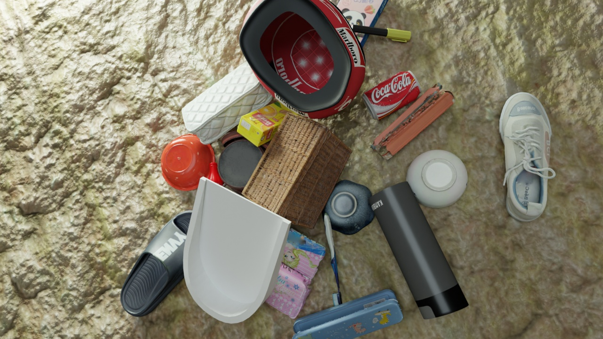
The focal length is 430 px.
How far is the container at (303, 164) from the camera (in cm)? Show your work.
Edges: (324, 125), (276, 214)
Actual span parallel to the image plane ≈ 19.4 cm
Apparent span = √((324 − 276)² + (214 − 125)²) = 101 px
Distance = focal length × actual span / apparent span = 430 × 19.4 / 101 = 82.6 cm
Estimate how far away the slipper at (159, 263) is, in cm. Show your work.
Edges: (191, 211), (123, 307)
Actual span parallel to the image plane ≈ 24.6 cm
Apparent span = √((191 − 123)² + (307 − 211)²) = 118 px
Distance = focal length × actual span / apparent span = 430 × 24.6 / 118 = 89.6 cm
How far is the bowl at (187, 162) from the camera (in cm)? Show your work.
Edges: (188, 133), (188, 190)
Actual span parallel to the image plane ≈ 12.5 cm
Apparent span = 190 − 133 = 57 px
Distance = focal length × actual span / apparent span = 430 × 12.5 / 57 = 94.3 cm
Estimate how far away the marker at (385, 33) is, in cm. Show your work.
Edges: (352, 29), (411, 37)
Actual span parallel to the image plane ≈ 12.2 cm
Apparent span = √((411 − 352)² + (37 − 29)²) = 60 px
Distance = focal length × actual span / apparent span = 430 × 12.2 / 60 = 87.4 cm
